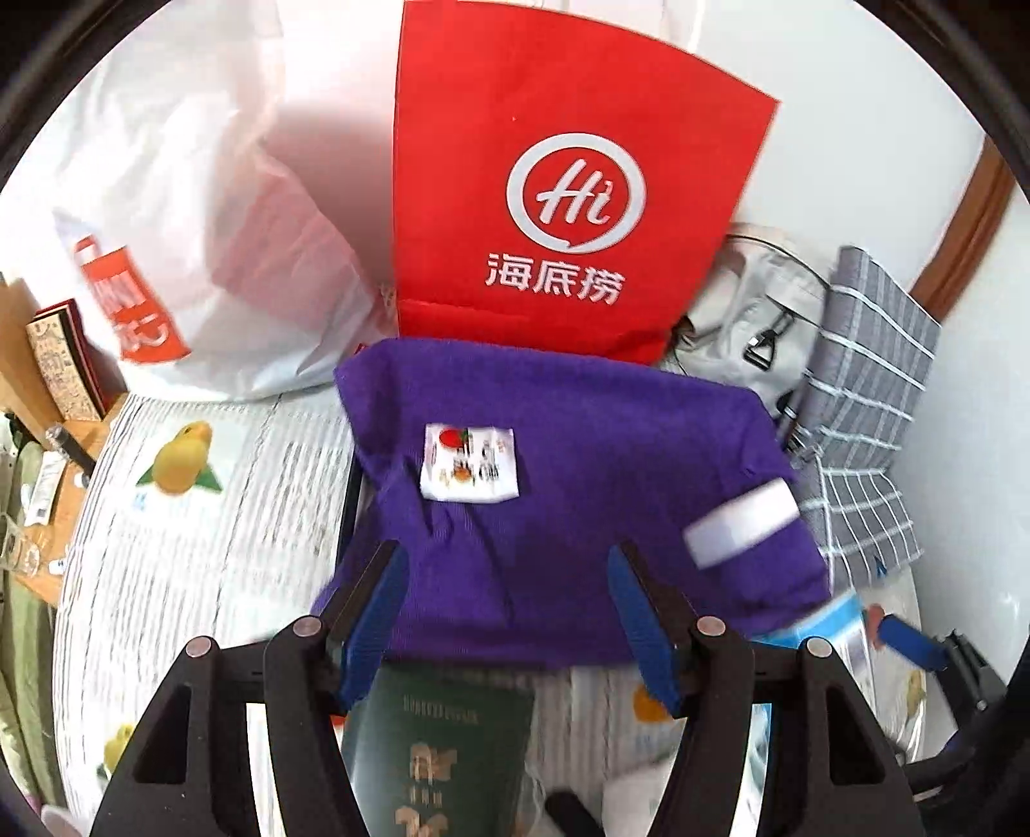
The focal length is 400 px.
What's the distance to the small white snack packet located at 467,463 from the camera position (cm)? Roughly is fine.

roughly 25 cm

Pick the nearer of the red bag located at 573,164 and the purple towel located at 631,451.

the red bag

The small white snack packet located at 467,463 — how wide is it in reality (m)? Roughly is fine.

roughly 0.06 m

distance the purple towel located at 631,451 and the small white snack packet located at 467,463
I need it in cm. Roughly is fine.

roughly 13 cm

